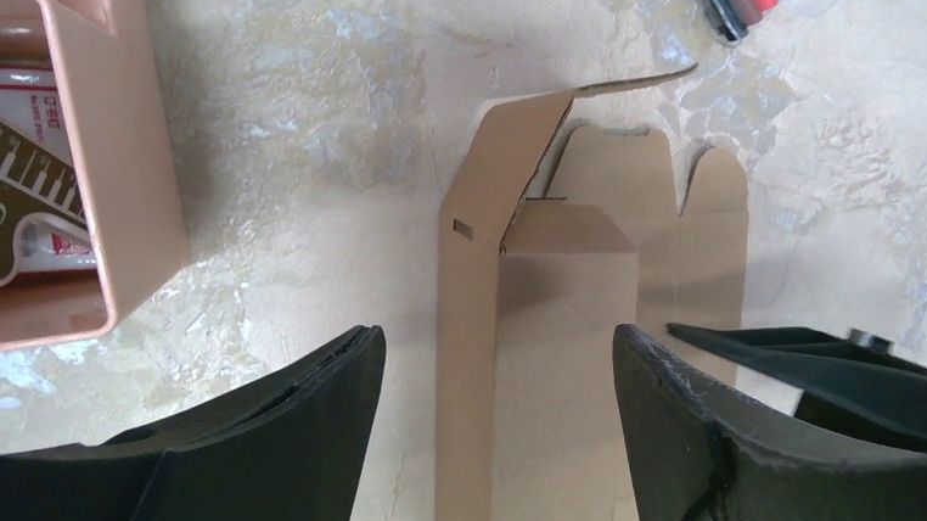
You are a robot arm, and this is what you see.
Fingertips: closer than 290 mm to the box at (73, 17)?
Yes.
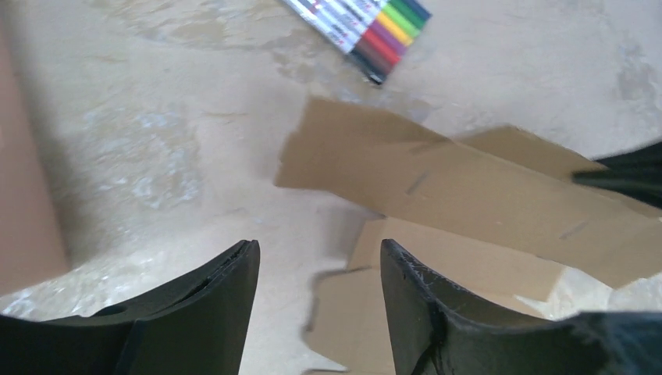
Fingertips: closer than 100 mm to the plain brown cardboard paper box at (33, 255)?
No.
